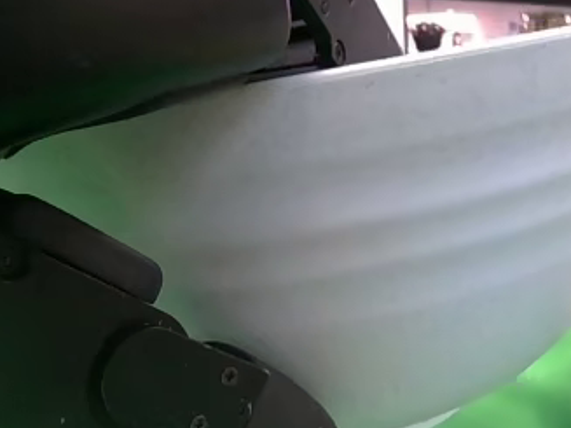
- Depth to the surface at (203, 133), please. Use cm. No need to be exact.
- 13 cm
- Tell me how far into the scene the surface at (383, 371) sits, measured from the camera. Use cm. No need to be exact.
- 16 cm
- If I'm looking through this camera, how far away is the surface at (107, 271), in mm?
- 115 mm
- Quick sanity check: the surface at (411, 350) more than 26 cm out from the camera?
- no
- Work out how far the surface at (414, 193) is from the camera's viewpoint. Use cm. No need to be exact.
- 13 cm
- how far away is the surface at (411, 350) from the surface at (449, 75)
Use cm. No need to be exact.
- 7 cm
